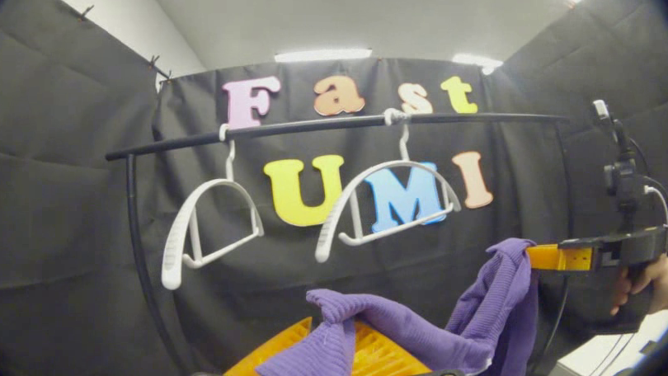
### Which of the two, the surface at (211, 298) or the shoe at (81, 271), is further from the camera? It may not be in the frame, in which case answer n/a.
n/a

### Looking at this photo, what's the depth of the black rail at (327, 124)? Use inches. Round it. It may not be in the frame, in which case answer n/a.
16 inches

